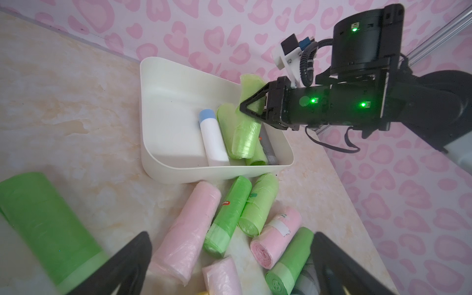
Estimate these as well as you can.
(1) State the distance between the gripper fingertips and the green roll located at [46, 225].
Solution: around 214 mm
